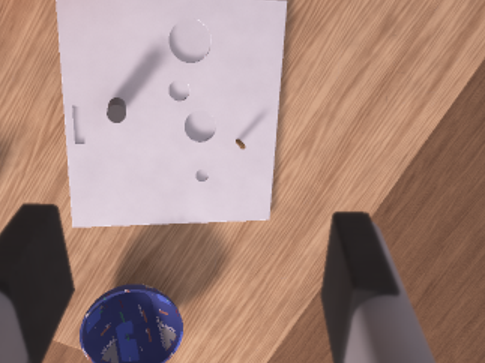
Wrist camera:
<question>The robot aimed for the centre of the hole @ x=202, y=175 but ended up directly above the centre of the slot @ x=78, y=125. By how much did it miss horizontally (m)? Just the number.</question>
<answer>0.122</answer>
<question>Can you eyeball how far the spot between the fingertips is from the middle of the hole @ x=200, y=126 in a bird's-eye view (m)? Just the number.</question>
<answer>0.067</answer>
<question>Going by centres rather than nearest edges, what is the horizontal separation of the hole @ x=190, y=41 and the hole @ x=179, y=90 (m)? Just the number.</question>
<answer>0.044</answer>
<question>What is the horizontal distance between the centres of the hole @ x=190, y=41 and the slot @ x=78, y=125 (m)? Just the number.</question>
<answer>0.124</answer>
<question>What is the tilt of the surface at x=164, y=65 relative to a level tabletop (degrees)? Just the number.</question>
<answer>0</answer>
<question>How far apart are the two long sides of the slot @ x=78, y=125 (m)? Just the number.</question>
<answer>0.009</answer>
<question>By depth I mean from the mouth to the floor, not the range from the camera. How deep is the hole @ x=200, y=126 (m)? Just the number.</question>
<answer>0.007</answer>
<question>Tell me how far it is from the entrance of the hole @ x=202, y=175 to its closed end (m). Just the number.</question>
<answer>0.004</answer>
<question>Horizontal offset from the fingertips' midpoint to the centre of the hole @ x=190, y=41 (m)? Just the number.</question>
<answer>0.051</answer>
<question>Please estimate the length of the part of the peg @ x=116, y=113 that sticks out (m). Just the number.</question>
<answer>0.036</answer>
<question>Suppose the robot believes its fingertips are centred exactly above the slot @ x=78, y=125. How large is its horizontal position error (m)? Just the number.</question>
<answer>0.073</answer>
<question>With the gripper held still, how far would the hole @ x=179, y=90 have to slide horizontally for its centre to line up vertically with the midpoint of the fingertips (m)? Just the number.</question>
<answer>0.032</answer>
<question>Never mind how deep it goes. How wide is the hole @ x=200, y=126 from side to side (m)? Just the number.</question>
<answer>0.031</answer>
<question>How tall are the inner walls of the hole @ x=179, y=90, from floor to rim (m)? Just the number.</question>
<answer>0.005</answer>
